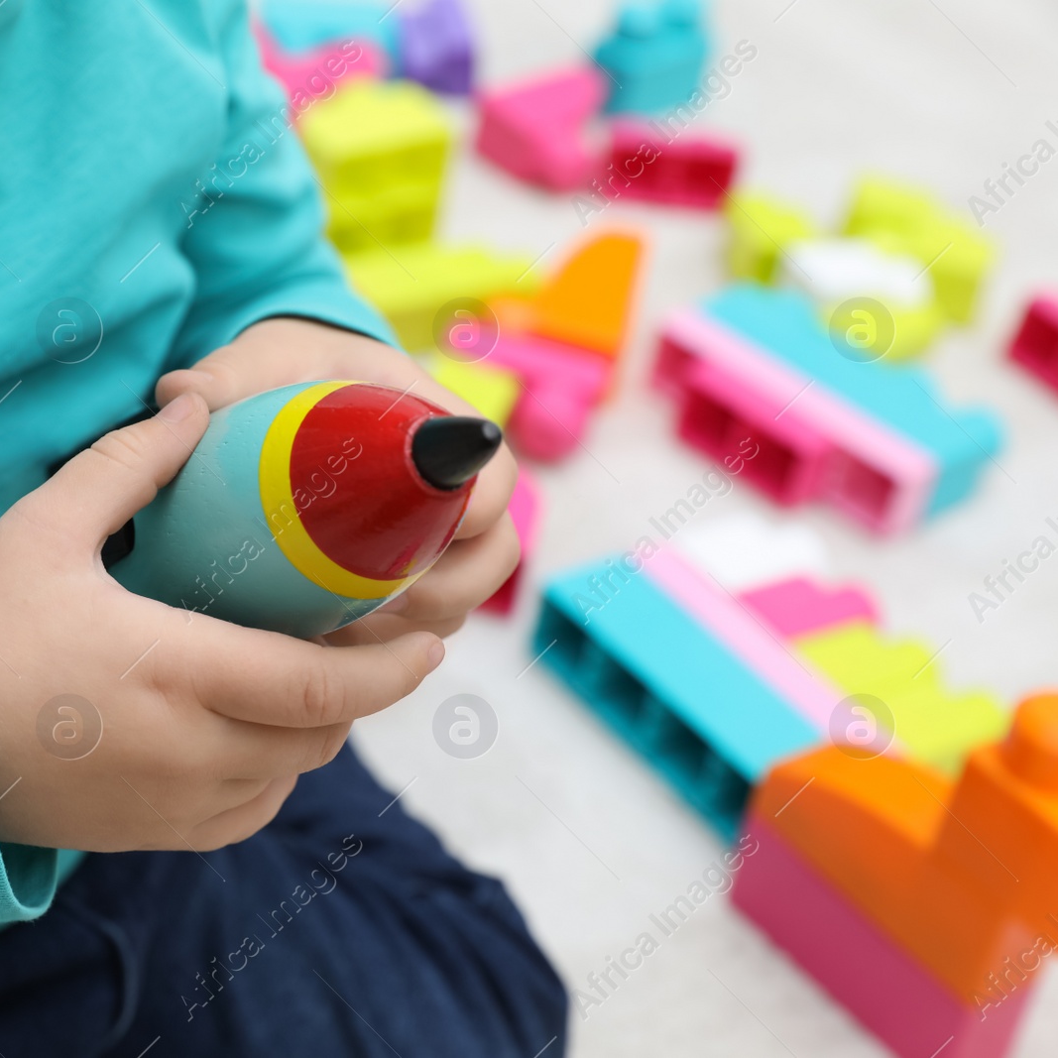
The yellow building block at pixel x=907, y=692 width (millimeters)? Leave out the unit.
28
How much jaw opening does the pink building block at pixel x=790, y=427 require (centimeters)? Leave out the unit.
4
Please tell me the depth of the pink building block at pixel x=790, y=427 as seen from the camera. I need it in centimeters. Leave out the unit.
75
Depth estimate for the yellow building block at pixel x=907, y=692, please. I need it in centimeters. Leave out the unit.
67
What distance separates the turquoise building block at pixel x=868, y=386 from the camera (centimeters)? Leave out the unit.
76
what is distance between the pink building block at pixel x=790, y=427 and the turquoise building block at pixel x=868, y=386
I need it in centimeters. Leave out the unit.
3
